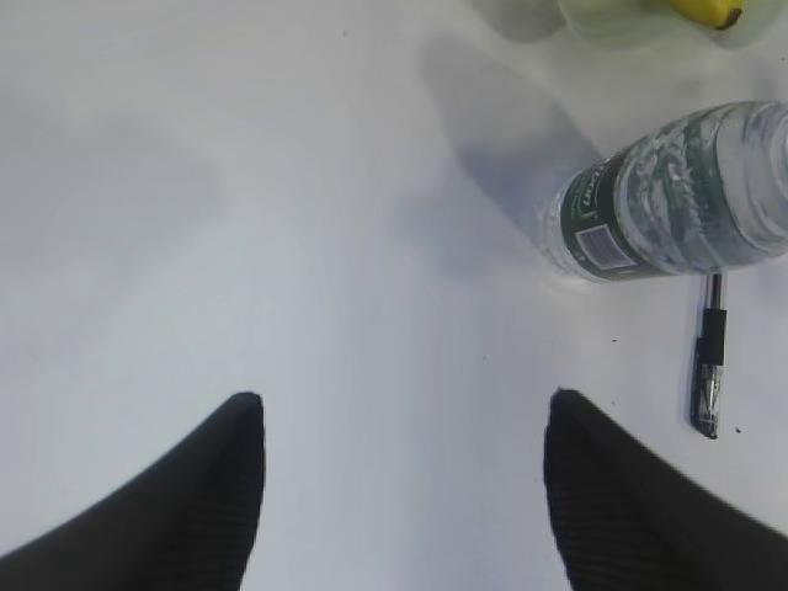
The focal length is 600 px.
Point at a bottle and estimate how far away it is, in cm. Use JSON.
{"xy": [691, 200], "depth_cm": 20.7}
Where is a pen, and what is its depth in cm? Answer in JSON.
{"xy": [709, 347], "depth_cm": 32.7}
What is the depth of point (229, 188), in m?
0.301
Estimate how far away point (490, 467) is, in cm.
31.0
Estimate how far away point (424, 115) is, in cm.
31.7
